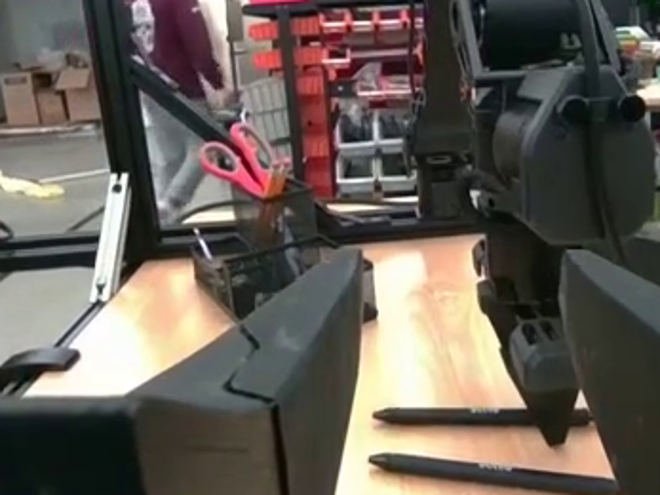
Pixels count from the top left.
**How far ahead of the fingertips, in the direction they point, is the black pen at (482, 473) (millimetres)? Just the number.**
165

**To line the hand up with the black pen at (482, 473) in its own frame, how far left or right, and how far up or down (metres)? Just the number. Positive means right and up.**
(0.034, -0.224)

